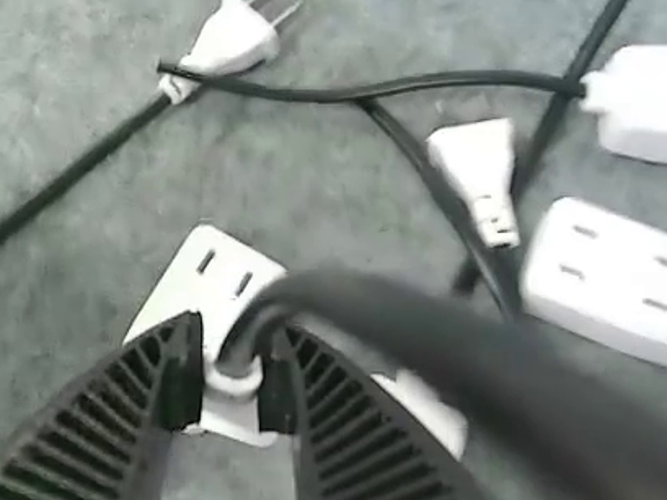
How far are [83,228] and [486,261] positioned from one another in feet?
0.390

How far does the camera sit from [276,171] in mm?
227

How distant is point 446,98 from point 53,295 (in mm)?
136

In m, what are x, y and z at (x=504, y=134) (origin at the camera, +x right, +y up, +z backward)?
(0.050, 0.034, -0.217)

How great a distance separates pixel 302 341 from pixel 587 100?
0.137 metres

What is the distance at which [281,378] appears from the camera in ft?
0.384

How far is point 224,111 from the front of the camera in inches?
9.25

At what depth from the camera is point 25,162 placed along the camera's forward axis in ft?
0.748

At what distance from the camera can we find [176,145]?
23.0cm

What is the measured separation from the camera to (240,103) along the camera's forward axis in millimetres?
236

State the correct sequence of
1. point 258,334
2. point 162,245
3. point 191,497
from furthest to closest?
1. point 162,245
2. point 191,497
3. point 258,334

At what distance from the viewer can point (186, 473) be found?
195 mm

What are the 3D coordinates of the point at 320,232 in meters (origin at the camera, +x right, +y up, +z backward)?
(-0.004, 0.005, -0.219)

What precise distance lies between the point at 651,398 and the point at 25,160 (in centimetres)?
19.6

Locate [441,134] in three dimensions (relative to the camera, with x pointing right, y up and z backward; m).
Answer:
(0.032, 0.034, -0.219)

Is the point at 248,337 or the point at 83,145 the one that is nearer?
the point at 248,337

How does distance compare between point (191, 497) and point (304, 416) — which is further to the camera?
point (191, 497)

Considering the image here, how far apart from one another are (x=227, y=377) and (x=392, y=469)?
42 mm

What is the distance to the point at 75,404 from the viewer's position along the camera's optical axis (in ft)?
0.331

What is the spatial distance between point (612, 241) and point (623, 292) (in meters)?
0.014

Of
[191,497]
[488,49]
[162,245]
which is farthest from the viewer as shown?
[488,49]

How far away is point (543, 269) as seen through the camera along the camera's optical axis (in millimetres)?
197

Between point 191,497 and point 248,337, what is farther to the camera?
point 191,497
